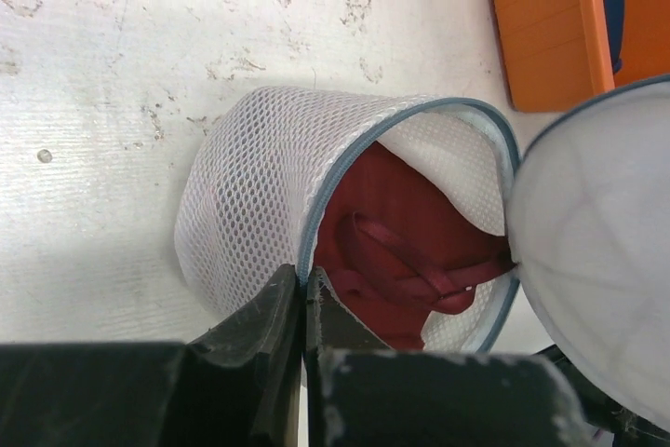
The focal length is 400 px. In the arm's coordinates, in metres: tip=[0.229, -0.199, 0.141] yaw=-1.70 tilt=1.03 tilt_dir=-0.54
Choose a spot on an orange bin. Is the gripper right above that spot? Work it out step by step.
Orange bin: pixel (551, 30)
Where the gripper would land: (200, 256)
Offset right in the picture ~ 0.284 m
Offset up in the picture ~ 0.195 m
Picture right, in the arm's axes = (cos(yaw), sin(yaw)) = (cos(-1.70), sin(-1.70)) = (-0.129, -0.992)
Picture up, in the arm's axes = (-sin(yaw), cos(yaw)) = (0.992, -0.129)
Move = offset right * picture right + offset up * picture up = 0.284 * (-0.129, -0.992) + 0.195 * (0.992, -0.129) = (0.157, -0.307) m
Goal = tip + move = (0.229, -0.199) + (0.157, -0.307) = (0.386, -0.506) m
Distance to move = sqrt(0.157**2 + (-0.307)**2) = 0.345 m
Lined up (within 0.02 m)? 0.345 >= 0.02, so no
